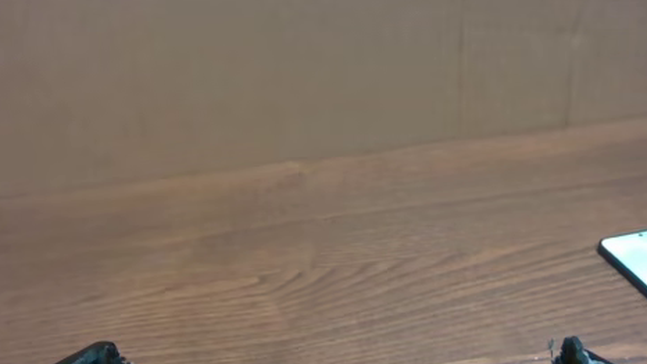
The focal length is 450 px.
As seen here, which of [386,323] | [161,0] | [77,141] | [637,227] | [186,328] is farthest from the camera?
[77,141]

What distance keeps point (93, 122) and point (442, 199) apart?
467 mm

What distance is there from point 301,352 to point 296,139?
0.357m

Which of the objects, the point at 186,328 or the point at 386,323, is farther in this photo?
the point at 186,328

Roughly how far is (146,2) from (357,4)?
252mm

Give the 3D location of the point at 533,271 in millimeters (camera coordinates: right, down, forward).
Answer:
(172, 73, 357)

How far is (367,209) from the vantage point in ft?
1.594

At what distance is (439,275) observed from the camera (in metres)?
0.371

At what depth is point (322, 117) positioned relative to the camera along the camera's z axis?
0.613 meters

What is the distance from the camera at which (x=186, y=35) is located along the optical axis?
22.55 inches

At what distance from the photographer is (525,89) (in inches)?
23.42

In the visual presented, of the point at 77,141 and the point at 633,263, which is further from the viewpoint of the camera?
the point at 77,141

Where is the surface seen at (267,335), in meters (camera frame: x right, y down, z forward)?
(-0.042, 0.117, 0.338)

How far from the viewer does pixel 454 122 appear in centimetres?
61.5

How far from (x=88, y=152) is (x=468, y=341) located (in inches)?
22.17

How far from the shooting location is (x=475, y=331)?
31.1cm

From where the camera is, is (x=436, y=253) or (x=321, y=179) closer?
(x=436, y=253)

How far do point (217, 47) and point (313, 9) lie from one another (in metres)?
0.129

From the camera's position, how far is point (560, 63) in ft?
1.902

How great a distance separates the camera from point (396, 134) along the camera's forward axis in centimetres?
62.2

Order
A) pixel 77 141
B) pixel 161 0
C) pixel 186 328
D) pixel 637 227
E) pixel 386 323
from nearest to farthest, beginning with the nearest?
pixel 386 323 → pixel 186 328 → pixel 637 227 → pixel 161 0 → pixel 77 141

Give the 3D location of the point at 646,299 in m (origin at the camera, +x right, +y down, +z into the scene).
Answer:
(0.235, 0.085, 0.311)

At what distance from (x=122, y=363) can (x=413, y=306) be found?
27.7cm
